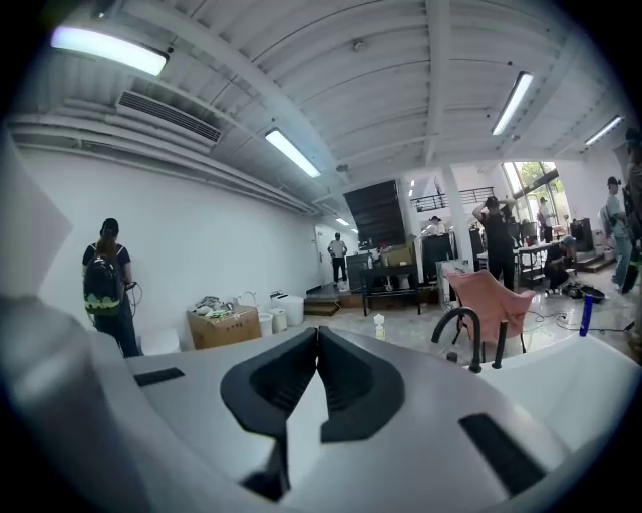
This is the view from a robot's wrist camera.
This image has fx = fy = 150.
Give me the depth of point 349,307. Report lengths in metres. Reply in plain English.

Somewhere near 3.18 m.

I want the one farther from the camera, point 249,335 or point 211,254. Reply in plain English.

Point 211,254 is farther.

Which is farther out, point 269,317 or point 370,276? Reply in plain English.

Point 370,276 is farther.

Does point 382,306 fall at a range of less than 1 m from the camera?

No

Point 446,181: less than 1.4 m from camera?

No

